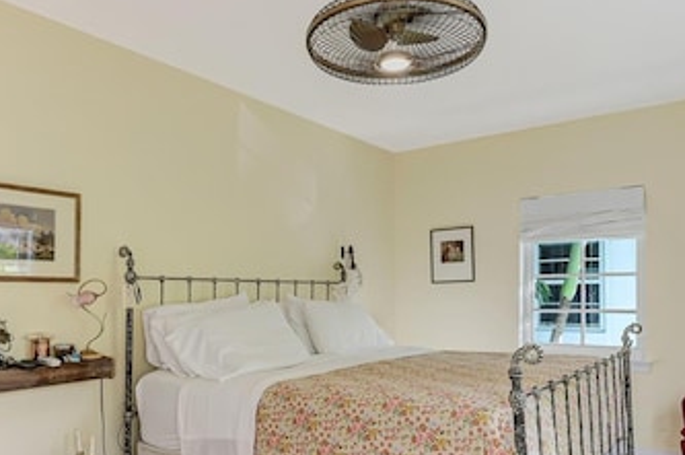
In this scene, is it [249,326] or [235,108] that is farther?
[235,108]

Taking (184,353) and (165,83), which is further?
(165,83)

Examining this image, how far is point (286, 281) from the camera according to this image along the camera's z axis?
434 cm

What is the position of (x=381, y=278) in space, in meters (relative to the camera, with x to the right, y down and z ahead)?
(0.37, 0.50, 5.47)

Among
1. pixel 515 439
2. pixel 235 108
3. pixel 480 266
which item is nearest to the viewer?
pixel 515 439

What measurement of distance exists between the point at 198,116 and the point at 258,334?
4.90ft

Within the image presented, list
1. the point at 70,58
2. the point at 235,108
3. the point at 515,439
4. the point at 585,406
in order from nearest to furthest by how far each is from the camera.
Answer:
the point at 515,439
the point at 585,406
the point at 70,58
the point at 235,108

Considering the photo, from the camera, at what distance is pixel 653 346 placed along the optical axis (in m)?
4.21

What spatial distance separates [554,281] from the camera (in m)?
4.81

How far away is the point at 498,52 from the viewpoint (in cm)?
348

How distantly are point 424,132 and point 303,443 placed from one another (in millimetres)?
3415

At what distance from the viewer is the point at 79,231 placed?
306 cm

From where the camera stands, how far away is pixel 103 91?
10.8ft

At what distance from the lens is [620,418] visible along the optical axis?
329cm

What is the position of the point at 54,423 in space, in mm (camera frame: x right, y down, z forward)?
(-1456, 992, 2849)

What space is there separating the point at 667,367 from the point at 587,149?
5.76ft

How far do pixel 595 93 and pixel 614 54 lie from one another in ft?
2.16

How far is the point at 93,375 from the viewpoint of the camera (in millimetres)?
2742

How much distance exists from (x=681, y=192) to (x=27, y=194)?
4182mm

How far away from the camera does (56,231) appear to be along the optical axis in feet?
9.71

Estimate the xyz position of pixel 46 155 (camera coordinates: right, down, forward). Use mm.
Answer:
(-1477, -343, 2997)

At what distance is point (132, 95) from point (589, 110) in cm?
321

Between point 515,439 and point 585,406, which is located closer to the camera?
point 515,439
